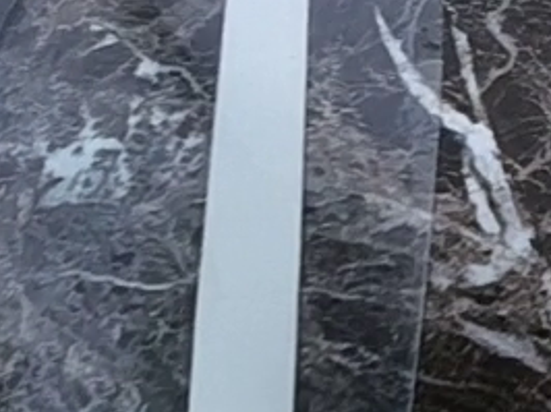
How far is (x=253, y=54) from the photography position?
0.196m

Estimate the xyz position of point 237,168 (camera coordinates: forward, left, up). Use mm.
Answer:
(182, 10, 10)

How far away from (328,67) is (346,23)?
15mm

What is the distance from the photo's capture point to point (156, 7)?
217 mm

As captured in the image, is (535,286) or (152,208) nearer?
(535,286)

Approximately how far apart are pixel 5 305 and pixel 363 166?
0.349 feet

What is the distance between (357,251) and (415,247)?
13 millimetres

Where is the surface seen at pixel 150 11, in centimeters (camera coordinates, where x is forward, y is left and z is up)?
(21.7, 3.9, 6.2)

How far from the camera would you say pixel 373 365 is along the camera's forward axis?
150 millimetres

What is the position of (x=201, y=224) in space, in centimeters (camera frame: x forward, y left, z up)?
(17.9, 1.9, -0.5)

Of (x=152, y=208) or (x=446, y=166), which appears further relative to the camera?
(x=152, y=208)

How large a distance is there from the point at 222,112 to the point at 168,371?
0.070m

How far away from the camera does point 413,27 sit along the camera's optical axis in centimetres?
18.2

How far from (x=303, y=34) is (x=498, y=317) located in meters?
0.094

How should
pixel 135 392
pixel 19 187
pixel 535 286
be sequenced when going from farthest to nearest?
pixel 19 187
pixel 135 392
pixel 535 286

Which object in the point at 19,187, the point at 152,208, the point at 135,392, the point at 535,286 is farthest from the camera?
the point at 19,187

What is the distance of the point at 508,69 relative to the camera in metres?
0.168

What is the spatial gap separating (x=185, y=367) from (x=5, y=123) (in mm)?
109

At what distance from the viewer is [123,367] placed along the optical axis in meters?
0.170

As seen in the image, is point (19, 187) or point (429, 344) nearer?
point (429, 344)

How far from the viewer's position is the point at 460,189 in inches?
6.30

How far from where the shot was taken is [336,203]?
16.9 centimetres

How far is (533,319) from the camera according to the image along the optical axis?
0.468ft
